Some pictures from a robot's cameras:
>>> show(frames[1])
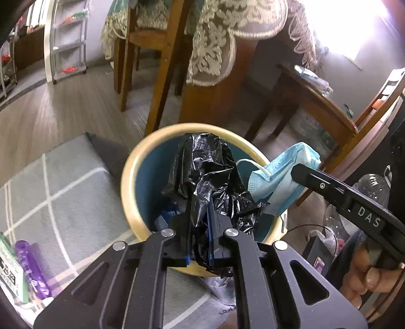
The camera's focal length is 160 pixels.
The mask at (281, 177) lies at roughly 15.3 cm from the camera.
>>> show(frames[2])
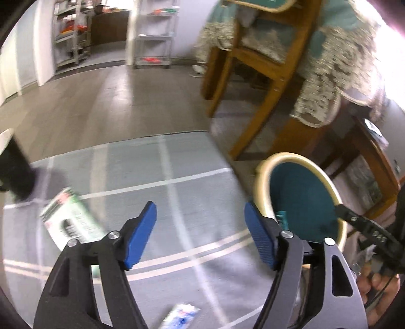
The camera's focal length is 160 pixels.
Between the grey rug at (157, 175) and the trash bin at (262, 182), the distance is 17.5 cm.
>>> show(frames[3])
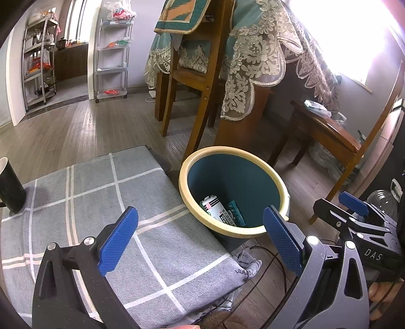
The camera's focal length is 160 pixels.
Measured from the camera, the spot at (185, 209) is 29.1 cm away.
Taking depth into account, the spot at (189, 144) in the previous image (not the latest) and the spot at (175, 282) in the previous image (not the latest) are 24.4 cm apart.
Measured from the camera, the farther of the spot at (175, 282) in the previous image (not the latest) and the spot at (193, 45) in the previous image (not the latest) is the spot at (193, 45) in the previous image (not the latest).
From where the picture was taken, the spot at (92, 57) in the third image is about 97.0 cm away.
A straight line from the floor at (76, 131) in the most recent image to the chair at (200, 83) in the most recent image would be 88.8 cm long.
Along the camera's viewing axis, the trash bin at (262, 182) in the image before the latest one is 24.3 cm out.
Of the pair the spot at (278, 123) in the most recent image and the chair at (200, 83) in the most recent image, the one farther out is the spot at (278, 123) in the most recent image.
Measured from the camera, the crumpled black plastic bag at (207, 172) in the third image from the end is 11.7 cm away.
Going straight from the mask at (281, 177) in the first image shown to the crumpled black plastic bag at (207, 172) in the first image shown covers 8.9 cm.
